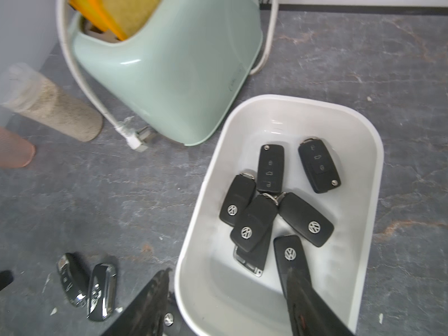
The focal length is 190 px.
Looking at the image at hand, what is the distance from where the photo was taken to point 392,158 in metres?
0.23

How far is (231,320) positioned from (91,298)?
0.661 ft

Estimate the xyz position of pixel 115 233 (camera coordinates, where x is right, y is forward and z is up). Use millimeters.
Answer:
(-172, 302, -97)

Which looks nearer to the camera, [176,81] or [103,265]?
[176,81]

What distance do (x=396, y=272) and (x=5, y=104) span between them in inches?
20.80

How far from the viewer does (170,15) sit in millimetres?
159

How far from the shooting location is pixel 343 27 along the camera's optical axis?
0.30 meters

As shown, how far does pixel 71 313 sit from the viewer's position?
0.28 m

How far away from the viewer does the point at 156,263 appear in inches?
10.70

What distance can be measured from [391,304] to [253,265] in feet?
0.48

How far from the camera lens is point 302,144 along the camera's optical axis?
24.9 cm

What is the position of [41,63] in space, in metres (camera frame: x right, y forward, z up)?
(-0.498, 0.521, 0.266)

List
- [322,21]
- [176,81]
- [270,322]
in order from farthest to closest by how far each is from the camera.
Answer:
[322,21]
[270,322]
[176,81]

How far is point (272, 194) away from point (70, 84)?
1.642 ft

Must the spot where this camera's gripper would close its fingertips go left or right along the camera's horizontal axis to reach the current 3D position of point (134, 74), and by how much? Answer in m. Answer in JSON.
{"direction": "left", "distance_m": 0.081}

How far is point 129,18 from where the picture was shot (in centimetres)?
15.5

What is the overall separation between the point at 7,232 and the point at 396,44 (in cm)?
72.4

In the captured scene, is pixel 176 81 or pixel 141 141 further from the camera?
pixel 141 141

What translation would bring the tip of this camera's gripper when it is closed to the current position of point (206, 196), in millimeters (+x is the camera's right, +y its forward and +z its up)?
(-23, 120, 20)

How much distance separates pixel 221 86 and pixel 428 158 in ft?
0.88

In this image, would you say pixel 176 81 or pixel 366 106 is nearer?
pixel 176 81

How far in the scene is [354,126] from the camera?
0.658 ft

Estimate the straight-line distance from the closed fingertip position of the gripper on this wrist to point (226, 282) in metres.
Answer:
0.17

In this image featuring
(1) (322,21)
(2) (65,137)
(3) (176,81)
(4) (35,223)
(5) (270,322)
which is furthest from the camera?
(2) (65,137)

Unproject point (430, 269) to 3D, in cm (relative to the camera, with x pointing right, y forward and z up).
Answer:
(21.9, 19.4, -10.0)

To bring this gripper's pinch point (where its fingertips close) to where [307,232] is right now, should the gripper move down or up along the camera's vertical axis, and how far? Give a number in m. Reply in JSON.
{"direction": "down", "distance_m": 0.020}

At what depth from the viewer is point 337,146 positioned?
0.24 metres
